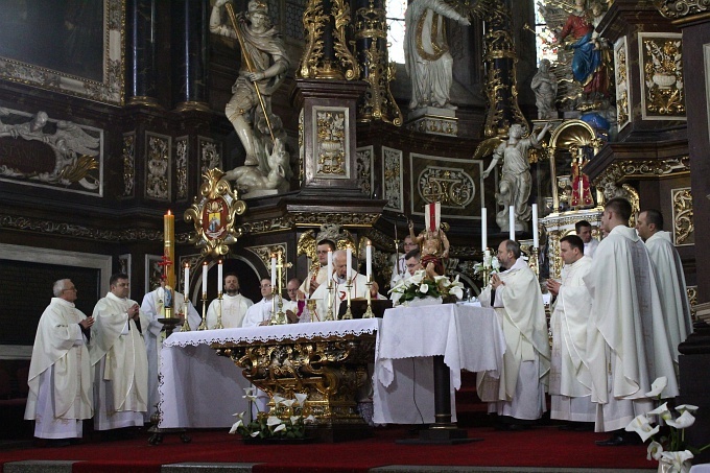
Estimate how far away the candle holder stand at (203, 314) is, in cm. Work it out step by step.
Edge pixels: (206, 294), (202, 330)
Actual span ≈ 33.4 cm
Apparent span = √((206 - 202)² + (330 - 294)²) = 36 px
Focal length ≈ 1080 px
Distance from the camera = focal length × actual span / apparent span = 1080 × 33.4 / 36 = 1002.0 cm
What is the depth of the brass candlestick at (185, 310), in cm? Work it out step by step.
Edge pixels: (186, 293), (185, 331)
Actual span ≈ 35.7 cm
Apparent span = √((186 - 185)² + (331 - 293)²) = 38 px
Distance from the camera = focal length × actual span / apparent span = 1080 × 35.7 / 38 = 1014.6 cm
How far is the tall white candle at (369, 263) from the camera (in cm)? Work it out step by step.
Edge pixels: (368, 240), (369, 281)
Actual span ≈ 33.0 cm
Apparent span = √((369 - 368)² + (281 - 240)²) = 41 px
Distance from the camera = focal length × actual span / apparent span = 1080 × 33.0 / 41 = 869.3 cm
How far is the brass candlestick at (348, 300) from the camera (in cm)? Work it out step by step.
Edge pixels: (351, 278), (346, 319)
Actual span ≈ 35.5 cm
Apparent span = √((351 - 346)² + (319 - 278)²) = 41 px
Distance from the camera = focal length × actual span / apparent span = 1080 × 35.5 / 41 = 935.1 cm
